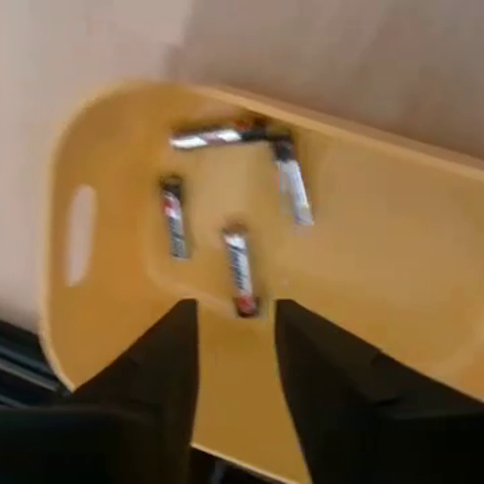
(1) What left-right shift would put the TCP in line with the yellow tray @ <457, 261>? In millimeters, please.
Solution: 108 mm right, more or less.
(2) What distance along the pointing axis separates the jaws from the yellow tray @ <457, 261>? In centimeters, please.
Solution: 9 cm forward.
